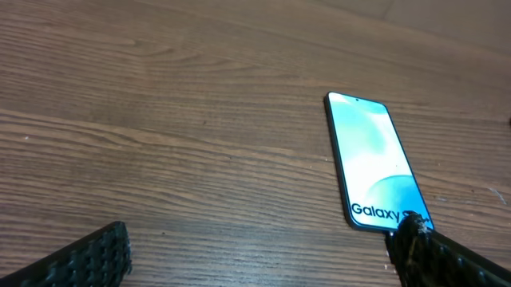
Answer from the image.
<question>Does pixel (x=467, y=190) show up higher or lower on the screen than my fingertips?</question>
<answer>Higher</answer>
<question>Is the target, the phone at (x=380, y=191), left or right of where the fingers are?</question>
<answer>Right</answer>
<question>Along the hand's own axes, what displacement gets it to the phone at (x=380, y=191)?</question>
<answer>Right 106 mm; down 60 mm; forward 108 mm</answer>
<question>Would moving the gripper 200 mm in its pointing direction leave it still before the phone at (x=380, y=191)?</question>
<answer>No</answer>
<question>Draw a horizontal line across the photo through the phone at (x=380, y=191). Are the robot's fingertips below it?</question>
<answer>Yes</answer>
